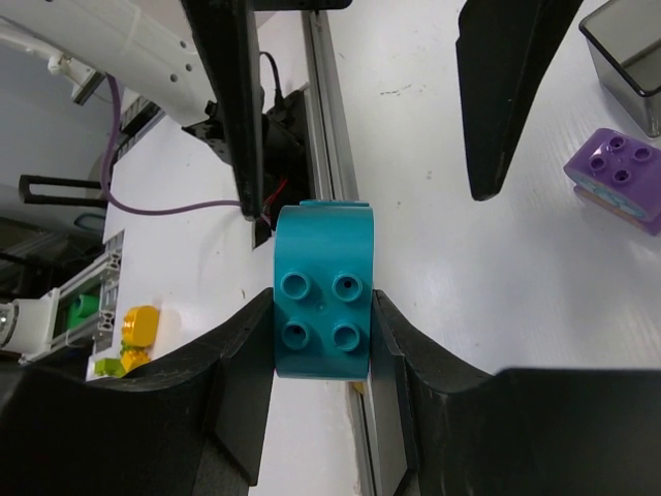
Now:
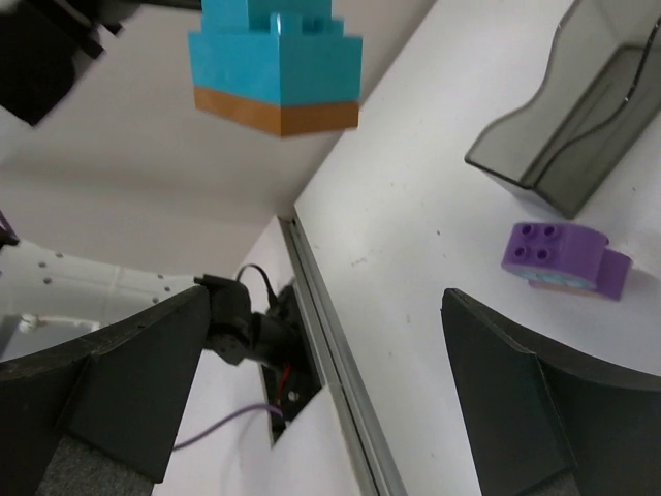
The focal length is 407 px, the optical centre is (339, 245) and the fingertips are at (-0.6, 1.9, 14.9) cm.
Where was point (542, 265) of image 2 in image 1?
[613, 185]
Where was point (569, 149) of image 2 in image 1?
out of view
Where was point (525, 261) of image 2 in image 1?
[596, 175]
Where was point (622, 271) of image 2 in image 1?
out of view
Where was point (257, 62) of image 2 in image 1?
out of view
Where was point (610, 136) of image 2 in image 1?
out of view
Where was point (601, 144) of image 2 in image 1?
out of view
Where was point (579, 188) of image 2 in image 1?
out of view
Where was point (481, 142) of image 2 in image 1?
[606, 9]
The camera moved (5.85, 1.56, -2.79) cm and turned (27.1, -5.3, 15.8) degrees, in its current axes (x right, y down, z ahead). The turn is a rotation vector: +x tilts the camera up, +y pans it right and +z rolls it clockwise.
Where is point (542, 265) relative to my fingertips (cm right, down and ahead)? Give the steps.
Same point in image 1: (613, 185)
Lens distortion: small
Without the rotation = (613, 185) rotated by (-27.1, 5.3, -15.8) degrees = (669, 297)
Shift in x = 669 − 542 = 127 px
Pixels from centre = 669 − 339 = 330 px
Depth = (focal length × move right − pixels from centre × move ahead) ÷ shift = (407 × 5.85 − 330 × (-2.79)) ÷ 127 = (2380.95 − (-920.7)) ÷ 127 = 3301.65 ÷ 127 = 26.0 cm
Right of the camera = (x − centre x) × depth ÷ focal length = (542 − 339) × 26.0 ÷ 407 = 13.0 cm
Down from the camera = (y − centre y) × depth ÷ focal length = (265 − 245) × 26.0 ÷ 407 = 1.3 cm
Offset = (right, down, depth) − fingertips = (13.0, 1.3, 26.0) − (-0.6, 1.9, 14.9) = (13.6, -0.6, 11.1) cm
Between the fingers? no
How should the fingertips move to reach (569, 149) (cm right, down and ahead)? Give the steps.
Same point in image 1: out of view, so can't triangulate
Depth ≈ 27.2 cm
Right of the camera ≈ 15.6 cm
Down from the camera ≈ -6.5 cm
Offset = (right, down, depth) − fingertips = (15.6, -6.5, 27.2) − (-0.6, 1.9, 14.9) = (16.2, -8.4, 12.3) cm
Between the fingers? no
